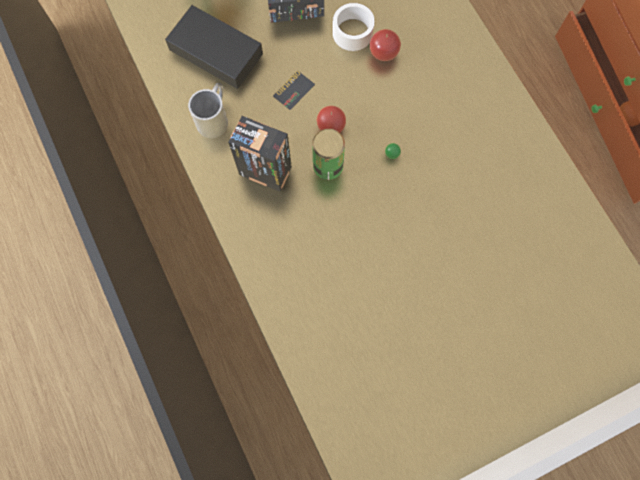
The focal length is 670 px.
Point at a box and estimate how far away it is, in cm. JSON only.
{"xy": [214, 46], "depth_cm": 149.0}
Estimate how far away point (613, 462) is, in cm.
195.8
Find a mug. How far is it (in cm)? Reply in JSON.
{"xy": [207, 109], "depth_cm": 149.0}
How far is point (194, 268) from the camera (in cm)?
212.4
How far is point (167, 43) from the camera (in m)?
1.510
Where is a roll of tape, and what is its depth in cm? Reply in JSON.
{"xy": [353, 14], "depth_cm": 154.5}
